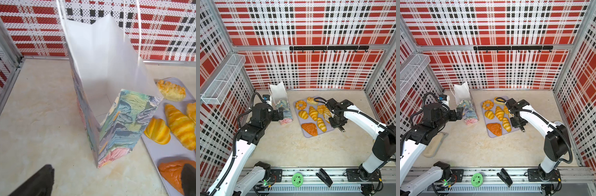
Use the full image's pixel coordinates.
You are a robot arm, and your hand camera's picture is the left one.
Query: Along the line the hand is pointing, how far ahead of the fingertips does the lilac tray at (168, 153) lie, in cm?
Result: 22.4
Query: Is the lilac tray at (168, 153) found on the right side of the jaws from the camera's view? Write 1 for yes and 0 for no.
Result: 1
